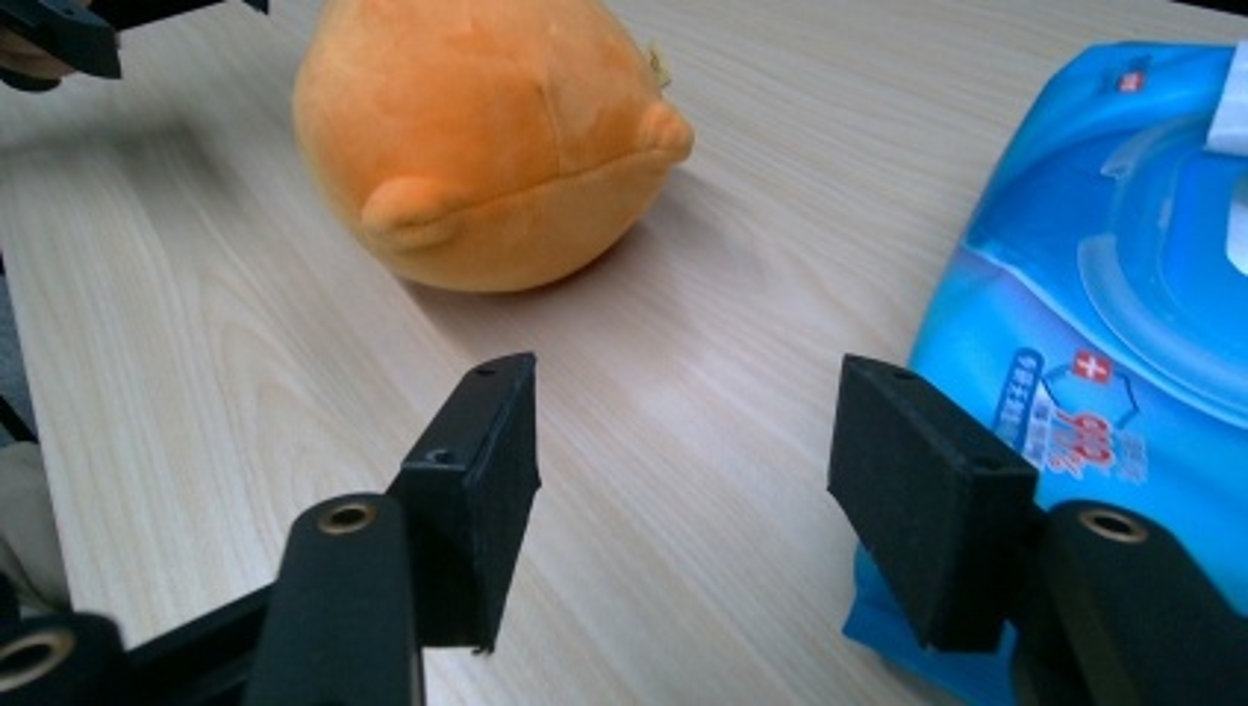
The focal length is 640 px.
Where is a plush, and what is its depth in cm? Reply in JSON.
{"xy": [478, 139], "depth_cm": 18.7}
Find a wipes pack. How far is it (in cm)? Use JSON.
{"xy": [1119, 266], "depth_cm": 14.7}
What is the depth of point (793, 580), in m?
0.167
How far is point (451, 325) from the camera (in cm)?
24.3
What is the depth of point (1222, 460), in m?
0.116
